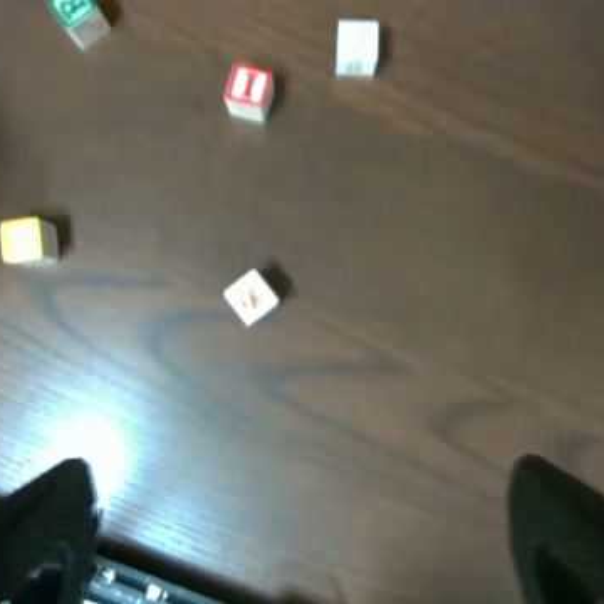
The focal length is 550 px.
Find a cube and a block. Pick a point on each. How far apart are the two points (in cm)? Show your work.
Cube: pixel (27, 234), depth ≈ 40.4 cm
Block: pixel (249, 93), depth ≈ 40.6 cm
Difference in the image plane ≈ 19.6 cm
Depth difference = 40.6 - 40.4 = 0.2 cm
Distance = √(difference in the image plane² + depth difference²) = √(19.6² + 0.2²) = 19.6 cm
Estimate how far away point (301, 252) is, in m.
0.430
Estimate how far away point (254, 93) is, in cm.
40.6
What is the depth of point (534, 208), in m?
0.428
